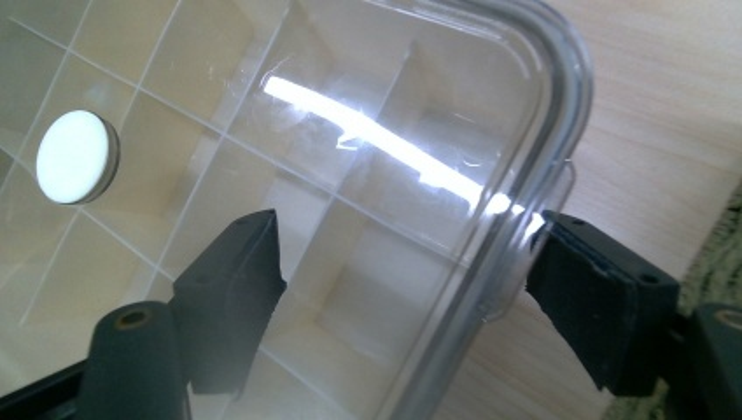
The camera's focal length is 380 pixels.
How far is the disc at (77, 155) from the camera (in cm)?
14.5
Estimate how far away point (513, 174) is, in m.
0.094
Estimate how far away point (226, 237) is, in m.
0.084
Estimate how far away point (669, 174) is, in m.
0.148
